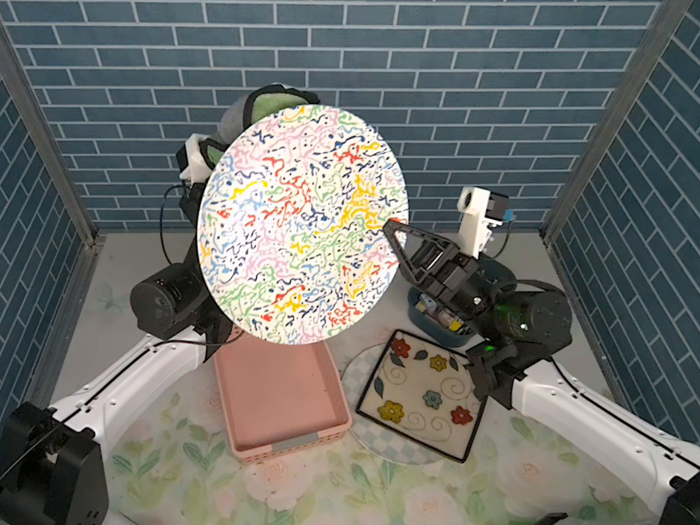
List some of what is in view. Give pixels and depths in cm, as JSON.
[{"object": "round checkered plate", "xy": [394, 444], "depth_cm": 88.5}]
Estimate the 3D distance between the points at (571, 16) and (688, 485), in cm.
79.7
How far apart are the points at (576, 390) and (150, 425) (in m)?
0.708
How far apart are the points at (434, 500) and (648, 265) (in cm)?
60.1
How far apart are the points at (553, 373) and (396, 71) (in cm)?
65.3
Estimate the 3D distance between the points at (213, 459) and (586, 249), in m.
0.946
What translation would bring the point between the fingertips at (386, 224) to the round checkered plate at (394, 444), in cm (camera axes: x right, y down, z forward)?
6.9, 36.9, 31.6
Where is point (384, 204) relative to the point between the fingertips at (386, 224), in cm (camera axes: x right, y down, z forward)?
-0.4, -2.2, -1.2
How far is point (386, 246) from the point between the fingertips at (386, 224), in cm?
2.6
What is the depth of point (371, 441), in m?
0.886
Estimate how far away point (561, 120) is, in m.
1.028
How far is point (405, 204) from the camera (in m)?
0.563
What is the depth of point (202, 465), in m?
0.863
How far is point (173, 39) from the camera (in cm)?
89.7
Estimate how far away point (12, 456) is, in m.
0.439
